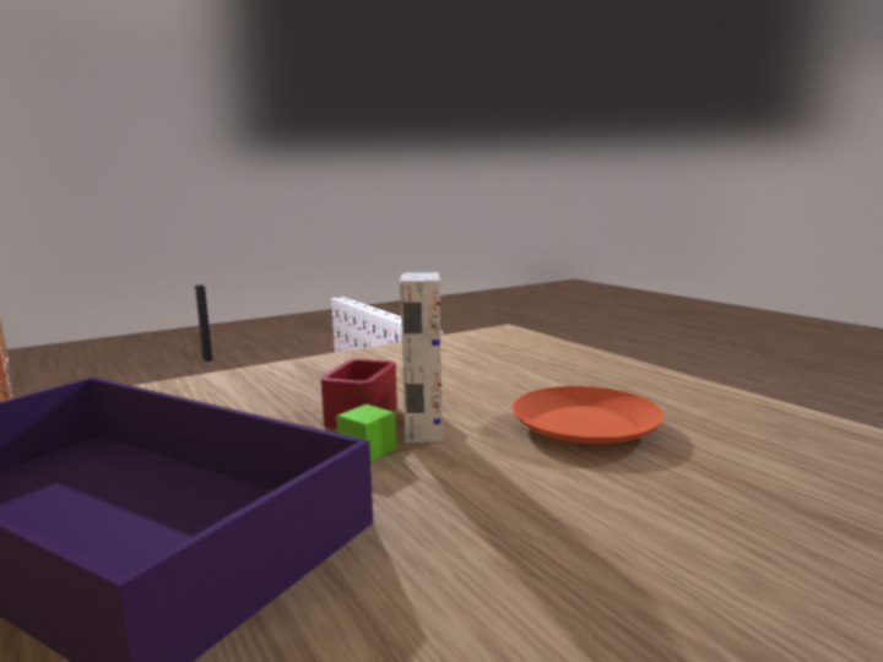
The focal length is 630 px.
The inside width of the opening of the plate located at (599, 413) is 13.9 centimeters.
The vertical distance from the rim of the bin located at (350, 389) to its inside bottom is 4.3 centimeters.
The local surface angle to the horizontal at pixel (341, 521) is 90°.
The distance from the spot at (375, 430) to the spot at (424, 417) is 5.4 centimeters.
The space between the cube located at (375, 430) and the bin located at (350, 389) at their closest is 2.3 centimeters.
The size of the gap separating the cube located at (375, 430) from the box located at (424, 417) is 1.6 centimeters.
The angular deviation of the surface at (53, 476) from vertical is 90°.
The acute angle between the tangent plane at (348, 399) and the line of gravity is 0°.
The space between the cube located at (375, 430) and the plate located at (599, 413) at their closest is 11.6 centimeters.
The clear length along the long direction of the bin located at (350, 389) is 6.7 centimeters.
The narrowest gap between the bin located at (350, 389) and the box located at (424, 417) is 2.5 centimeters.
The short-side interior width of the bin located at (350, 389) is 4.3 centimeters.
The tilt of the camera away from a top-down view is 77°.
